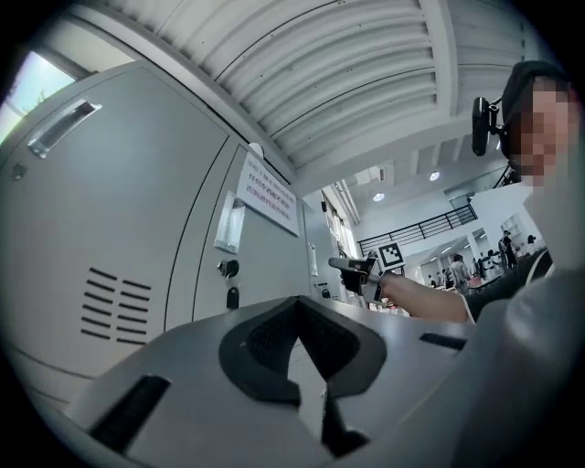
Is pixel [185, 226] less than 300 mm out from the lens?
Yes
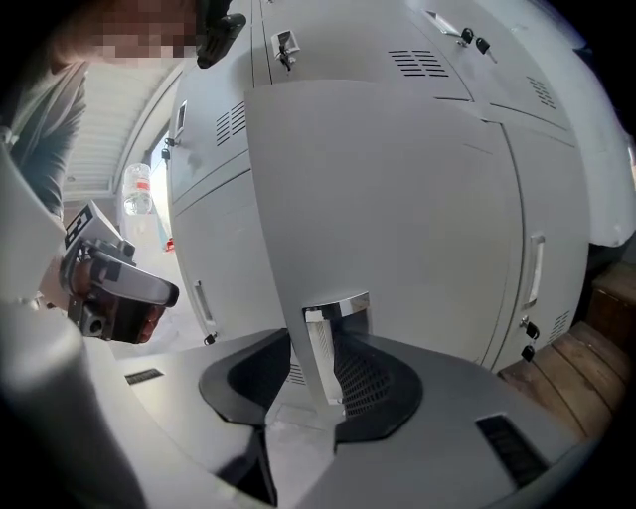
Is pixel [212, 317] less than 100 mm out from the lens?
No
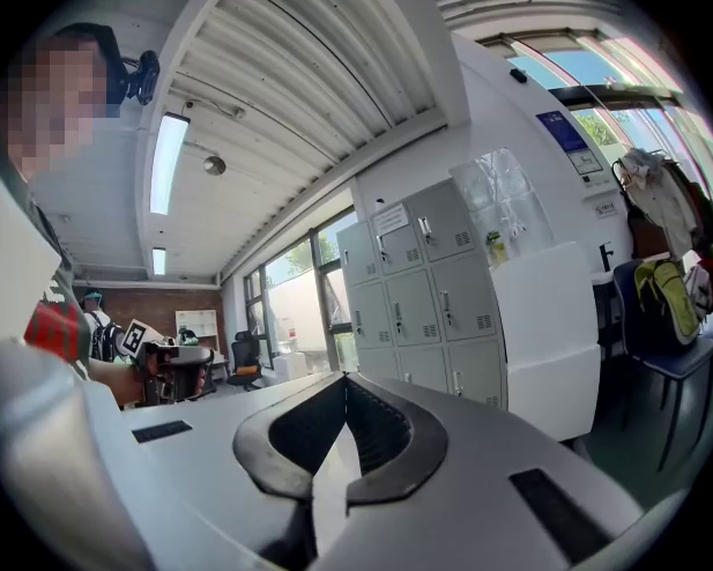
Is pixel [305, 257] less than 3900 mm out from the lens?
Yes
